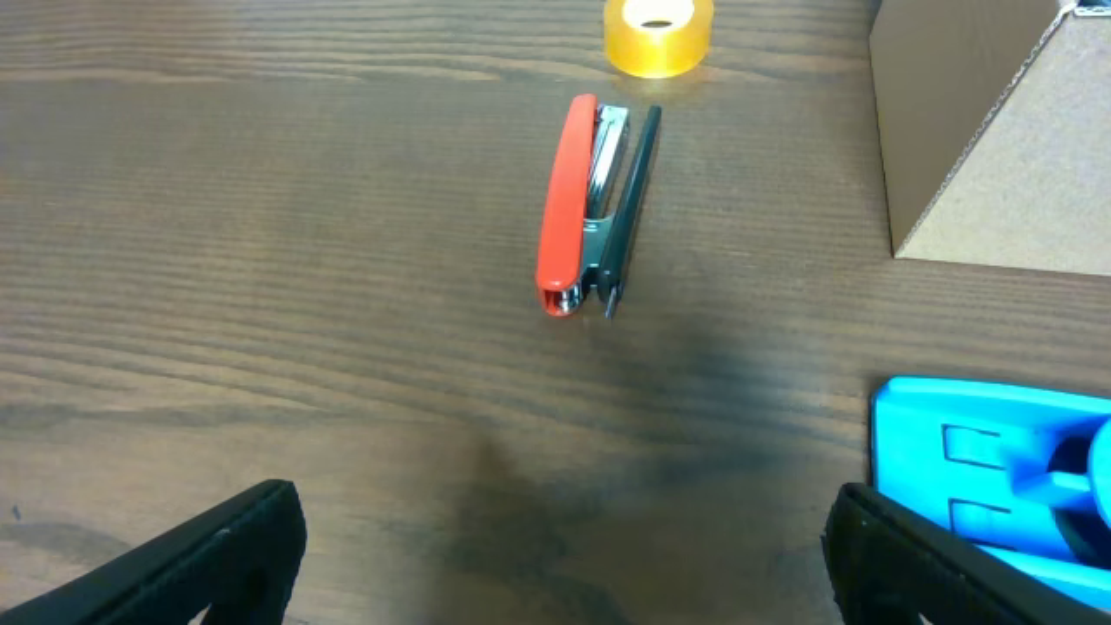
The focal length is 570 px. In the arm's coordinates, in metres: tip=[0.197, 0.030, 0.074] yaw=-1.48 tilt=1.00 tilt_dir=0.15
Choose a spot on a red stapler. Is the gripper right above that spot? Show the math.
Red stapler: pixel (582, 205)
Going straight down, the gripper lands at: (582, 573)
Offset right in the image ≈ 0.003 m
Offset up in the image ≈ 0.120 m
Image right, in the arm's axes = (cos(yaw), sin(yaw)) = (cos(-1.48), sin(-1.48)) = (0.091, -0.996)
Image up, in the arm's axes = (-sin(yaw), cos(yaw)) = (0.996, 0.091)
Move = offset right × image right + offset up × image up = 0.003 × (0.091, -0.996) + 0.120 × (0.996, 0.091) = (0.120, 0.008) m
Target = tip + move = (0.197, 0.030) + (0.120, 0.008) = (0.317, 0.038) m
Length of the move = √(0.120² + 0.008²) = 0.120 m
Lined up (within 0.02 m)? 0.120 ≥ 0.02, so no
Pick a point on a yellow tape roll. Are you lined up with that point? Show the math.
Yellow tape roll: pixel (660, 32)
Going straight down, the gripper lands at: (582, 573)
Offset right in the image ≈ 0.039 m
Offset up in the image ≈ 0.223 m
Image right, in the arm's axes = (cos(yaw), sin(yaw)) = (cos(-1.48), sin(-1.48)) = (0.091, -0.996)
Image up, in the arm's axes = (-sin(yaw), cos(yaw)) = (0.996, 0.091)
Move = offset right × image right + offset up × image up = 0.039 × (0.091, -0.996) + 0.223 × (0.996, 0.091) = (0.226, -0.019) m
Target = tip + move = (0.197, 0.030) + (0.226, -0.019) = (0.423, 0.011) m
Length of the move = √(0.226² + (-0.019)²) = 0.227 m
Lined up (within 0.02 m)? 0.227 ≥ 0.02, so no
